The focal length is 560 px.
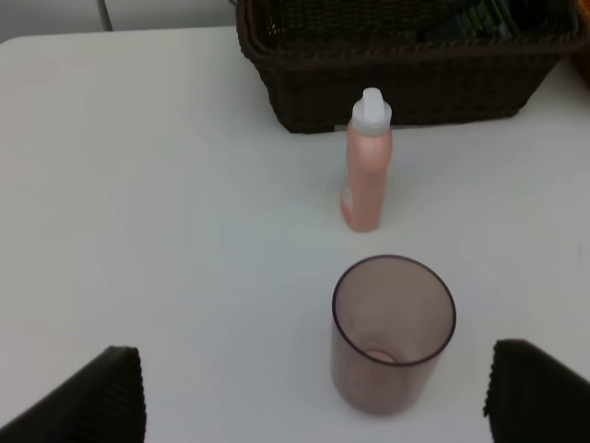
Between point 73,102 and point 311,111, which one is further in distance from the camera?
point 73,102

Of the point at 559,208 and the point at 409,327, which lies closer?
the point at 409,327

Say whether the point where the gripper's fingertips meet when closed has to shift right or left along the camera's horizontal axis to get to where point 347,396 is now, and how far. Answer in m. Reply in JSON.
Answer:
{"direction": "right", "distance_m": 0.028}

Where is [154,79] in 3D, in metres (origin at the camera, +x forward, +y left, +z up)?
(0.578, 0.150, 0.149)

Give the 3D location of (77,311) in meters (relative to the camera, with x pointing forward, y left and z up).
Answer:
(0.417, 0.164, -0.064)

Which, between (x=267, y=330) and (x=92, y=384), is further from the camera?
(x=267, y=330)

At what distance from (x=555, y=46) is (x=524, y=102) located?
0.248ft

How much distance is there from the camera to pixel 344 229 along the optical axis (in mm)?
466

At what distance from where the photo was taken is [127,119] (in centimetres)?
54.1

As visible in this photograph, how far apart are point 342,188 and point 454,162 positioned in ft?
0.408

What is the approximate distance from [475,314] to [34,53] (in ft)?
1.691

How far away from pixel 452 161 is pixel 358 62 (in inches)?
5.35

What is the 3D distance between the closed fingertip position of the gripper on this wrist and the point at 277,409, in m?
0.270

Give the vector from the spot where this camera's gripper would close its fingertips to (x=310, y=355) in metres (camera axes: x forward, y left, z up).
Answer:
(0.275, -0.004, -0.063)

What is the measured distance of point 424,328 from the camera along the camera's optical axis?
34.7 cm

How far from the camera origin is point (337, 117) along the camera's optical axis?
513 millimetres

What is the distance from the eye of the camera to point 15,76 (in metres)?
0.578

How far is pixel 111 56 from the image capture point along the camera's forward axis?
59.9cm

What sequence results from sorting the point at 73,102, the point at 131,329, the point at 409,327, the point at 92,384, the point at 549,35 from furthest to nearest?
the point at 73,102
the point at 549,35
the point at 131,329
the point at 409,327
the point at 92,384

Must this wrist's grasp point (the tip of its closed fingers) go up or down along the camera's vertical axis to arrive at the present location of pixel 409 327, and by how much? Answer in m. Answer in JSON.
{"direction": "down", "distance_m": 0.037}

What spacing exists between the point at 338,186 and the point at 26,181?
0.273 meters

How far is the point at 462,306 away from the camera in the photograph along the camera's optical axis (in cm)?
42.4

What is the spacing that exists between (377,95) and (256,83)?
214 mm

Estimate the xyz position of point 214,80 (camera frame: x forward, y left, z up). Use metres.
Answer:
(0.579, 0.088, 0.149)

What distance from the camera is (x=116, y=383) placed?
0.348ft

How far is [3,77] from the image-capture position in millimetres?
577

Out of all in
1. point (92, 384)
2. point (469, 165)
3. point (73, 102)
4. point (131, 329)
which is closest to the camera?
point (92, 384)
